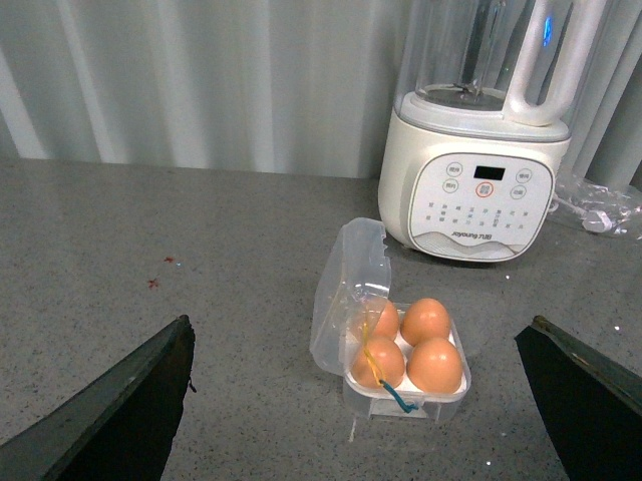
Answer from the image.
Looking through the camera, the box at pixel (407,392) is about 30.0 centimetres away.
In camera coordinates, the spot at pixel (241,305) has a depth of 42.7 centimetres.
From the viewpoint of this photo, the spot at pixel (566,127) is 44.3 centimetres away.
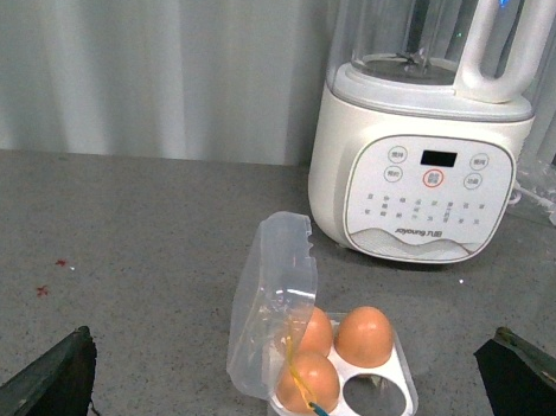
Looking through the camera, the box at pixel (262,286) is about 23.5 centimetres away.
In camera coordinates, the spot at pixel (328,116) has a depth of 49.4 centimetres.
From the viewpoint of this photo, the spot at pixel (336,203) is 49.0 centimetres away.
